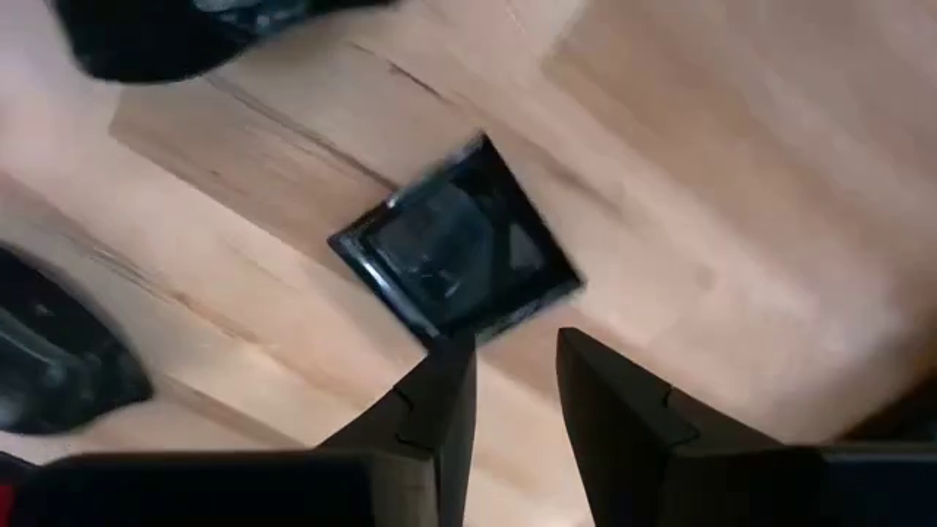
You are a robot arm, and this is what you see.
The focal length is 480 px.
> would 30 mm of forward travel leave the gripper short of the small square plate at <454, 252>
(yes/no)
Yes
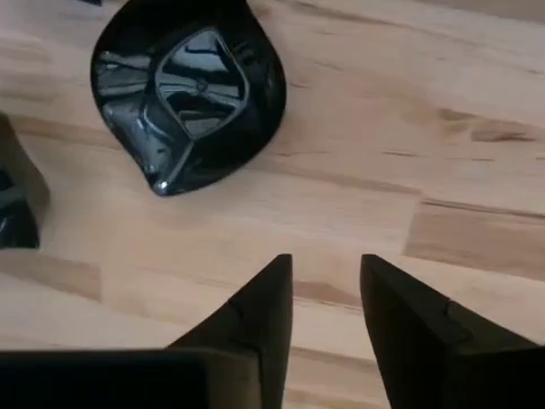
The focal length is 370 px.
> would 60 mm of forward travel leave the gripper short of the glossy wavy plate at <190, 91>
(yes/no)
Yes
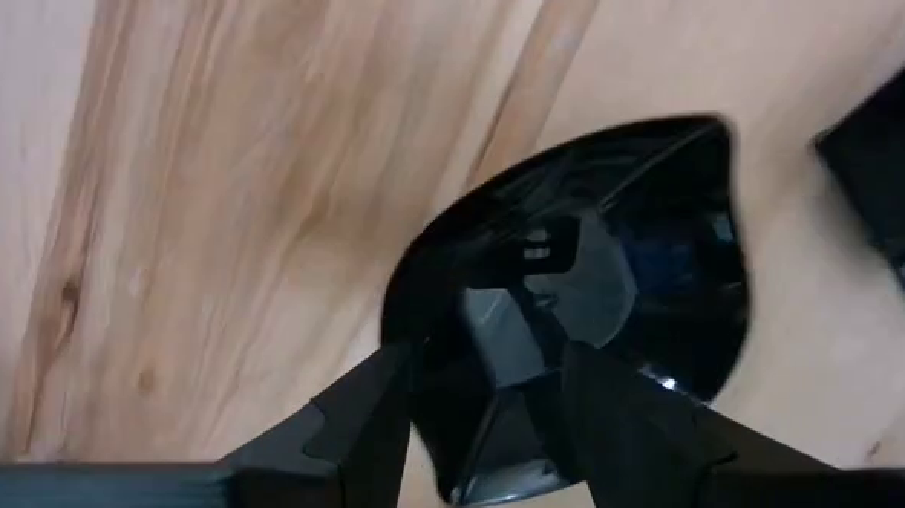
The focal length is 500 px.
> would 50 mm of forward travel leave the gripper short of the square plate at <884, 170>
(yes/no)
No
